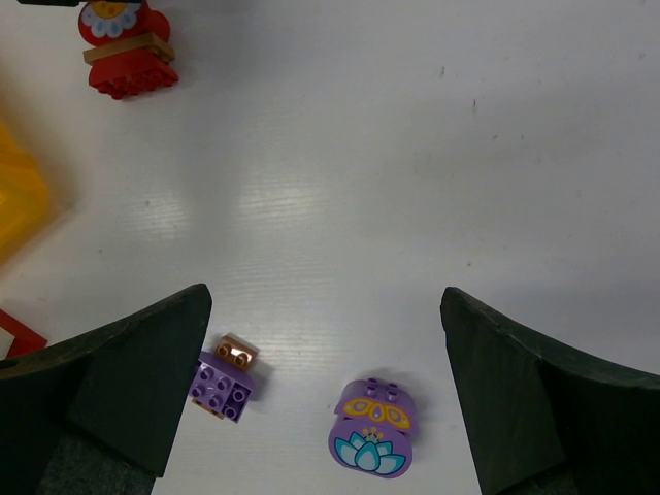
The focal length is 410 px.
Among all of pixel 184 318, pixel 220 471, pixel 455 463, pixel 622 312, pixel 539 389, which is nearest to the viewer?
pixel 539 389

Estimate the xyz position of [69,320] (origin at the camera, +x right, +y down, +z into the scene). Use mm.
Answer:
(-248, 69, 371)

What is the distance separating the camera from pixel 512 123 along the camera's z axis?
12.15 inches

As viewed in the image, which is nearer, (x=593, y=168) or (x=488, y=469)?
(x=488, y=469)

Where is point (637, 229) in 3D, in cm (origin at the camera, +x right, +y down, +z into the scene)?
(22.3, -1.2, 29.7)

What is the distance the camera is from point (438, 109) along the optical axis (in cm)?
31.6

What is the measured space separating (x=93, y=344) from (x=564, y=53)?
352 millimetres

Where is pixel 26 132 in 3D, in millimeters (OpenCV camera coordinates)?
(-290, -105, 373)

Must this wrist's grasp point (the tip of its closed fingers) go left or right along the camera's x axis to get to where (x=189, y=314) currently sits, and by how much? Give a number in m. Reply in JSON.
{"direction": "left", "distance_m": 0.043}

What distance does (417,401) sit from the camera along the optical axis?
325mm

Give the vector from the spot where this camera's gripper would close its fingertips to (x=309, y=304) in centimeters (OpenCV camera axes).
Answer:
(-1.8, 3.1, 18.7)

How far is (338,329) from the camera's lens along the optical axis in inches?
13.10

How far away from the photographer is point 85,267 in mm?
367

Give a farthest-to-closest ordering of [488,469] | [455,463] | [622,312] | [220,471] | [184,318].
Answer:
[220,471], [455,463], [622,312], [184,318], [488,469]

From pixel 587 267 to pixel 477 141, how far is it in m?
0.126

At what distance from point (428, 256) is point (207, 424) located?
24.0cm

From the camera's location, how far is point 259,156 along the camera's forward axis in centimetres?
33.9

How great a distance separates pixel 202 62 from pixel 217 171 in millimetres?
95

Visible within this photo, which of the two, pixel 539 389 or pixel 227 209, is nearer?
pixel 539 389

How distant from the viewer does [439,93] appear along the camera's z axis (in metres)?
0.316

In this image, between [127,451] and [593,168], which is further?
[593,168]

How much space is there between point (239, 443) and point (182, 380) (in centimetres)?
26.1

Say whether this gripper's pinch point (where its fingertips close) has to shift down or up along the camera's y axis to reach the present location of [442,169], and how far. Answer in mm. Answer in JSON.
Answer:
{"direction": "up", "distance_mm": 78}

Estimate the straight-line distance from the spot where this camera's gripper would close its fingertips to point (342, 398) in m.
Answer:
0.189

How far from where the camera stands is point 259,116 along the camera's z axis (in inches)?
13.32

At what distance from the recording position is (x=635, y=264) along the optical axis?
11.72 inches

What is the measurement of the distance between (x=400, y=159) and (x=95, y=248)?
0.282 metres
